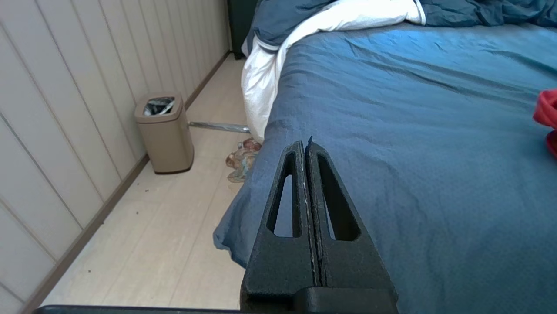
Give your best guess for how wide the bin near (161, 119) is. (in millimetres)

Something like 156 millimeters.

Is it the red garment near (546, 108) or the bin near (161, 119) that's farther from the camera?

The bin sits farther back.

How far apart, point to point, are the bin near (161, 119) and the red garment near (546, 108) in millimetres?

My estimate is 940 millimeters.

